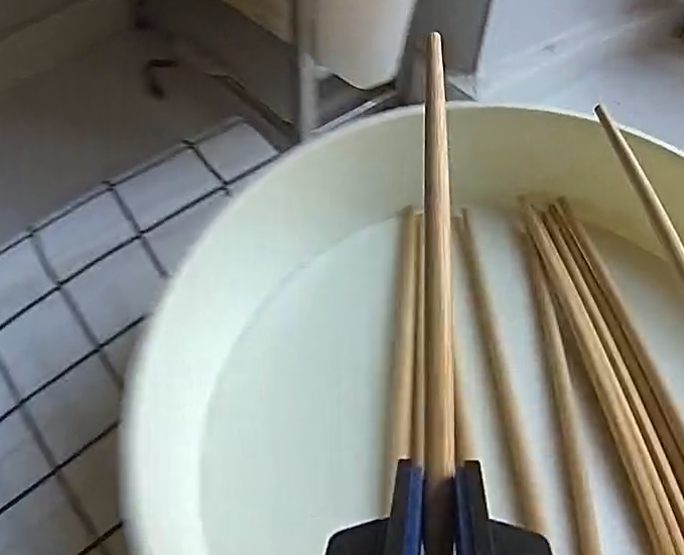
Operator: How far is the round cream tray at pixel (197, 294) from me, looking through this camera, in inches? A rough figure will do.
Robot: approximately 8 in
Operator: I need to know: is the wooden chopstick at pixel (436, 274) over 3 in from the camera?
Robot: yes
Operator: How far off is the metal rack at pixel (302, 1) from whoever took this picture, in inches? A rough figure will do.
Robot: approximately 10 in
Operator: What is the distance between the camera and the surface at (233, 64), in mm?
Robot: approximately 367 mm
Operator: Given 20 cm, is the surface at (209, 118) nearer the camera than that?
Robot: no
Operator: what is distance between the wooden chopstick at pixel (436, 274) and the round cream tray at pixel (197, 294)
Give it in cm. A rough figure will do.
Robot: approximately 10 cm
